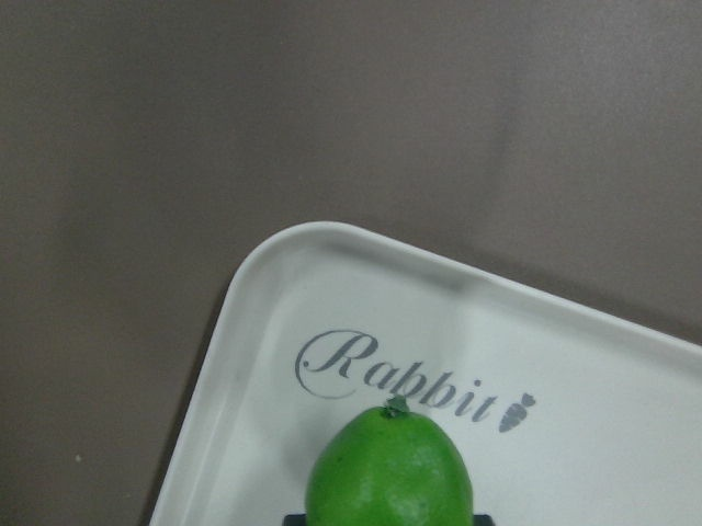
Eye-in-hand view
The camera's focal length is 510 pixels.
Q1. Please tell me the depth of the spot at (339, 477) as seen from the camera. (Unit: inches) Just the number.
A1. 5.8

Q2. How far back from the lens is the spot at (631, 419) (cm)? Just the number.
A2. 18.5

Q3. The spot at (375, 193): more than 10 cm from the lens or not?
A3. Yes

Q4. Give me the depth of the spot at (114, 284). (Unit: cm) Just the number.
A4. 18.9

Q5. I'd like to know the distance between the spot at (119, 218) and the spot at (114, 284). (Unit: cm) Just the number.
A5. 2.4

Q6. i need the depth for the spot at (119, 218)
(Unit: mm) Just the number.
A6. 188

